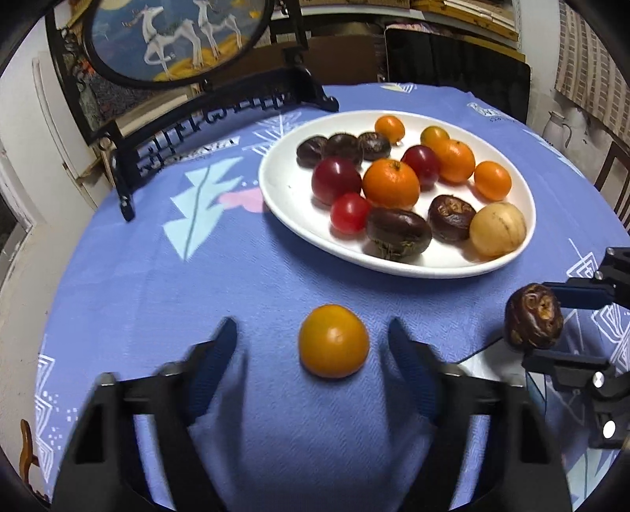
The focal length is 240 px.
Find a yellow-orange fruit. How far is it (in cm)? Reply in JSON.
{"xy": [334, 340], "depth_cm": 10.6}
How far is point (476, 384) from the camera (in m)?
0.06
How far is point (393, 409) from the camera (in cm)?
10.7
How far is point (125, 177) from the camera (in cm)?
26.8
